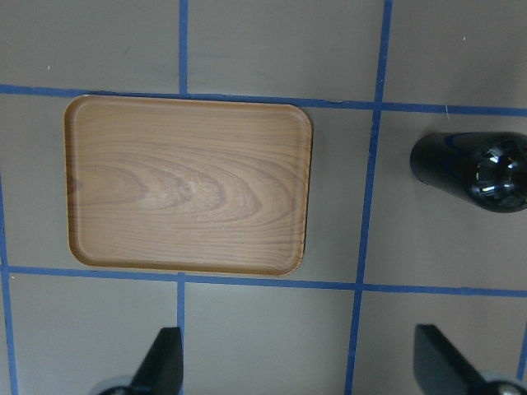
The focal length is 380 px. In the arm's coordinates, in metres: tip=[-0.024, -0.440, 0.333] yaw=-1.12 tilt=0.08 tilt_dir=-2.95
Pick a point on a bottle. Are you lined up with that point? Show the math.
Bottle: pixel (480, 166)
Where the gripper would land: (280, 195)
Error right in the picture: about 0.174 m
Error up in the picture: about 0.051 m
Picture right, in the arm's axes = (cos(yaw), sin(yaw)) = (cos(-1.12), sin(-1.12)) = (0.436, -0.900)
Picture up, in the arm's axes = (-sin(yaw), cos(yaw)) = (0.900, 0.436)
Move = error right * picture right + error up * picture up = 0.174 * (0.436, -0.900) + 0.051 * (0.900, 0.436) = (0.122, -0.134) m
New position = tip + move = (-0.024, -0.440) + (0.122, -0.134) = (0.098, -0.574) m
Distance to move = sqrt(0.122^2 + (-0.134)^2) = 0.181 m
Lined up (within 0.02 m)? 0.181 >= 0.02, so no
